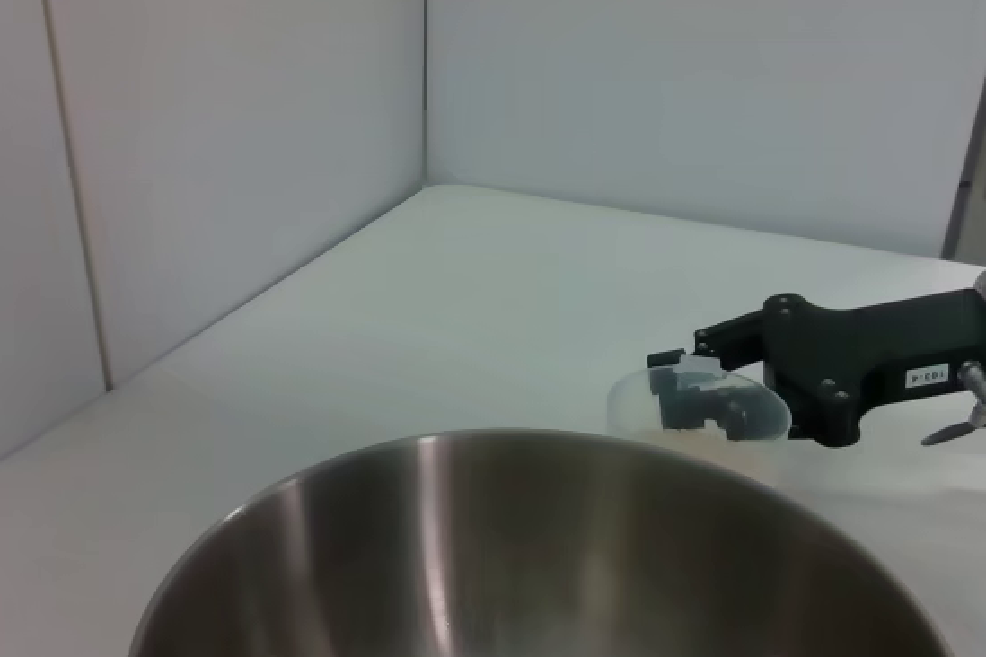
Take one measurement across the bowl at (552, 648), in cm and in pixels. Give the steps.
Physical size ~ 22.2 cm
Opposite edges: (139, 629), (934, 629)
Apparent size = 934 - 139 = 795 px
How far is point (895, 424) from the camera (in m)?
0.568
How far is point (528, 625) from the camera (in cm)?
40.7
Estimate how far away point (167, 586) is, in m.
0.317
